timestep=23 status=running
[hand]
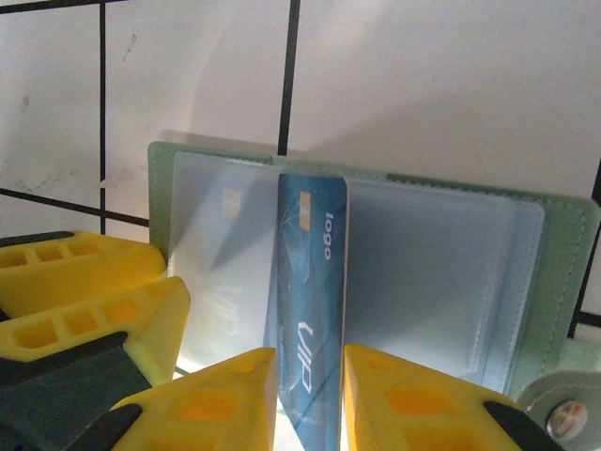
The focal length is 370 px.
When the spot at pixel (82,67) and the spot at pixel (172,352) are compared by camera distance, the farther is the spot at pixel (82,67).
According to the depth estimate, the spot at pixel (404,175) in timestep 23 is 12 cm from the camera.
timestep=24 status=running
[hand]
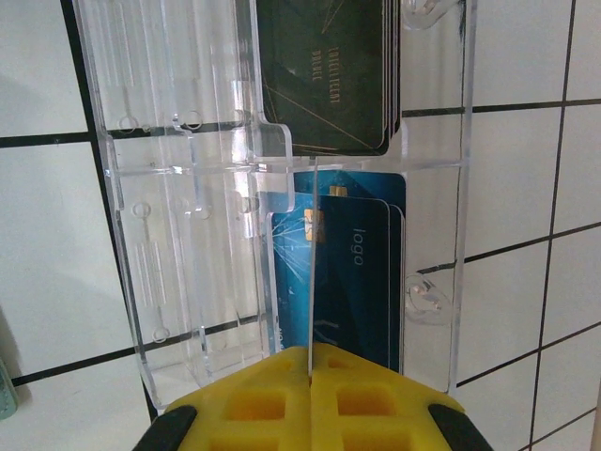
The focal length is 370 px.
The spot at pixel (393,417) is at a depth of 6 cm.
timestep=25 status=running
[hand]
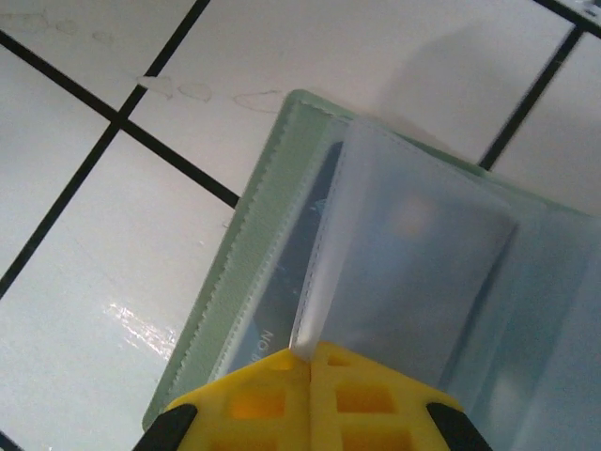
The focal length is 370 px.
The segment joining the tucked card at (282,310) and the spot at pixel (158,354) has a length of 4 cm.
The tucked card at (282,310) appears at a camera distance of 10 cm.
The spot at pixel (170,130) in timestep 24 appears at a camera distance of 16 cm.
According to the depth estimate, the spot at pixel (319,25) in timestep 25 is 11 cm from the camera.
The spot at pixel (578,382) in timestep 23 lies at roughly 10 cm from the camera.
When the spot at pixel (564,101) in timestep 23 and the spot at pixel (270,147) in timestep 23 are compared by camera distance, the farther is the spot at pixel (270,147) in timestep 23.
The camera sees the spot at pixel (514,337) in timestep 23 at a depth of 11 cm.
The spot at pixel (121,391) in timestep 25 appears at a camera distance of 11 cm.
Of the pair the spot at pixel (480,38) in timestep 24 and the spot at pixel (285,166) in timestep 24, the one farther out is the spot at pixel (480,38) in timestep 24.
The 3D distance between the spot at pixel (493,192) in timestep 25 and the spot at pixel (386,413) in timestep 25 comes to 7 cm.
